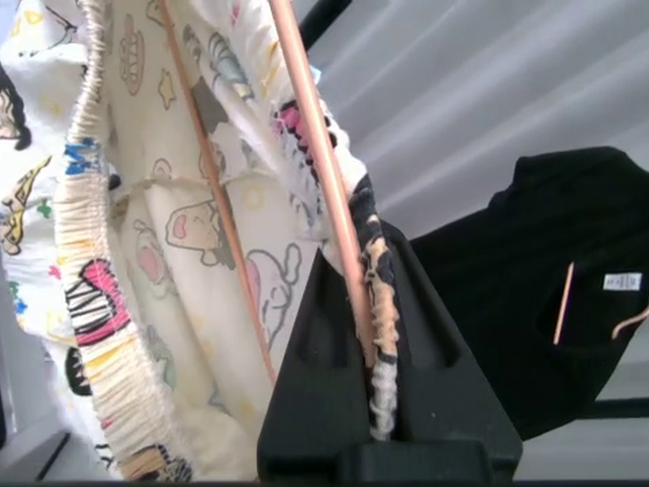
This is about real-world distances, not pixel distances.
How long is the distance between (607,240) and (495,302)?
0.160 m

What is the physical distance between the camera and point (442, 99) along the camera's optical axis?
132.1 centimetres

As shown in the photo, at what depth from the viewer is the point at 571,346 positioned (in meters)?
0.509

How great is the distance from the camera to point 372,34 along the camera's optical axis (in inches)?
58.60

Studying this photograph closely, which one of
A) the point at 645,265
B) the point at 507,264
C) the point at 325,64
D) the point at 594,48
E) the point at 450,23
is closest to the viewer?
the point at 645,265

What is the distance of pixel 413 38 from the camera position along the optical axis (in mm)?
1363

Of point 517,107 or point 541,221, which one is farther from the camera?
point 517,107

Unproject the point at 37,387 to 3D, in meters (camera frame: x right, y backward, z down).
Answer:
(-0.452, -0.682, 0.227)

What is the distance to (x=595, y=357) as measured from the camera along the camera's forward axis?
19.21 inches

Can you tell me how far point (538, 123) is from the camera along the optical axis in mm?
1117

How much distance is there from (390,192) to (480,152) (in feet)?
1.155

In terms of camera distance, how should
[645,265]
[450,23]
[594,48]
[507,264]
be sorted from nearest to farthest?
1. [645,265]
2. [507,264]
3. [594,48]
4. [450,23]

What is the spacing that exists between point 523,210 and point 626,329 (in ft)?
0.764

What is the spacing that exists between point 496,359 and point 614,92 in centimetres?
78.1

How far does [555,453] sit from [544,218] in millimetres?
824

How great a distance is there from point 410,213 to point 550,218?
819 mm

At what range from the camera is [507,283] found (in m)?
0.596

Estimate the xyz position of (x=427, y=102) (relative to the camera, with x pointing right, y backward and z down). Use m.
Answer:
(0.321, -1.365, -0.439)

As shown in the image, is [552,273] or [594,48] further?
[594,48]

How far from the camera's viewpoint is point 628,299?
0.501 metres

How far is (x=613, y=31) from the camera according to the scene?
3.208 feet

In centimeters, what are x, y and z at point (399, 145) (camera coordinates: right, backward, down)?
(24.8, -145.8, -32.4)

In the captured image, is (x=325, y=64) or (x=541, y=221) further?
(x=325, y=64)
